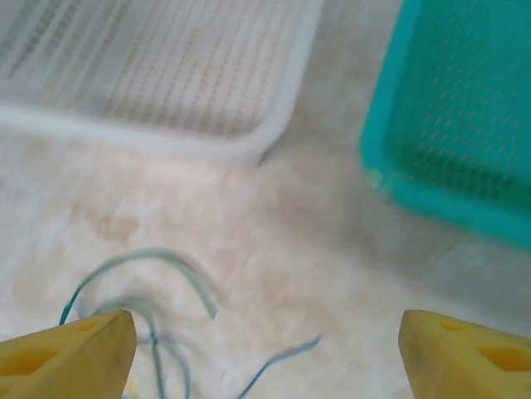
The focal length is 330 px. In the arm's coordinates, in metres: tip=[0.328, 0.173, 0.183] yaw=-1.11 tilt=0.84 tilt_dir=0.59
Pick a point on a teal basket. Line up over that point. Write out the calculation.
Teal basket: at (445, 145)
Spot straight below the gripper: (297, 330)
Offset right in the picture ≈ 0.134 m
Offset up in the picture ≈ 0.148 m
Picture right, in the arm's axes = (cos(yaw), sin(yaw)) = (cos(-1.11), sin(-1.11)) = (0.445, -0.896)
Picture up, in the arm's axes = (-sin(yaw), cos(yaw)) = (0.896, 0.445)
Move = offset right · picture right + offset up · picture up = 0.134 · (0.445, -0.896) + 0.148 · (0.896, 0.445) = (0.192, -0.054) m
Goal = tip + move = (0.328, 0.173) + (0.192, -0.054) = (0.520, 0.119) m
Distance to move = √(0.192² + (-0.054)²) = 0.199 m
Already lined up (within 0.02 m)? 0.199 ≥ 0.02, so no
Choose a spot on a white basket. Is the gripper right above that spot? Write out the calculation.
White basket: at (192, 78)
Spot straight below the gripper: (297, 330)
Offset right in the picture ≈ -0.098 m
Offset up in the picture ≈ 0.242 m
Picture right, in the arm's axes = (cos(yaw), sin(yaw)) = (cos(-1.11), sin(-1.11)) = (0.445, -0.896)
Picture up, in the arm's axes = (-sin(yaw), cos(yaw)) = (0.896, 0.445)
Move = offset right · picture right + offset up · picture up = -0.098 · (0.445, -0.896) + 0.242 · (0.896, 0.445) = (0.173, 0.195) m
Goal = tip + move = (0.328, 0.173) + (0.173, 0.195) = (0.501, 0.368) m
Distance to move = √(0.173² + 0.195²) = 0.261 m
Lined up (within 0.02 m)? 0.261 ≥ 0.02, so no
